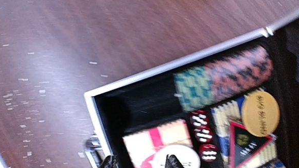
depth of the red triangle at x=248, y=142 ... 14.0 cm.
the gold round chip at x=261, y=113 depth value ... 14.1 cm.
axial distance tip to the red-and-cream card deck at x=150, y=145 ... 5.9 cm.
